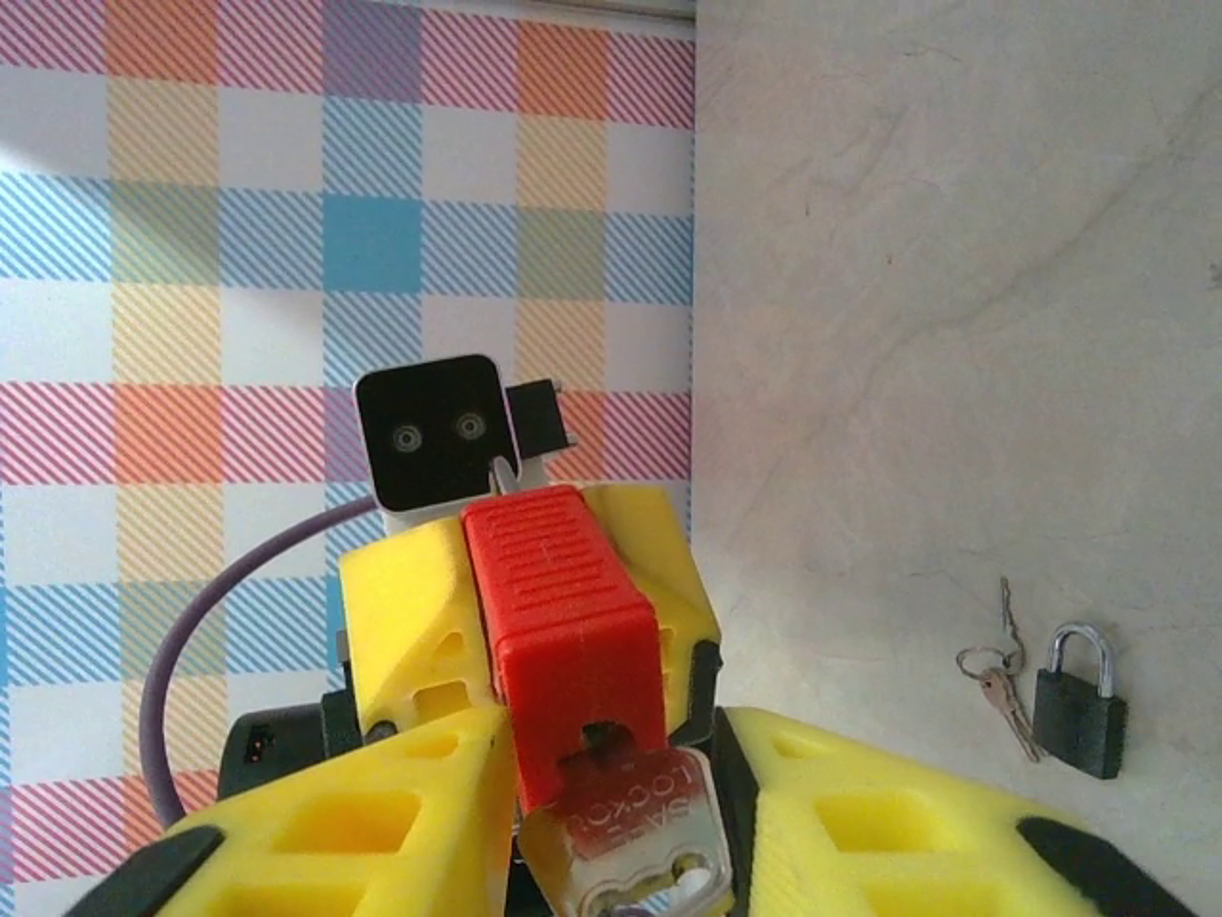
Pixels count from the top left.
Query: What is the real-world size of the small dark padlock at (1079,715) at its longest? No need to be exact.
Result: About 5 centimetres.
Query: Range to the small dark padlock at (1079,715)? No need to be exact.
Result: About 26 centimetres.
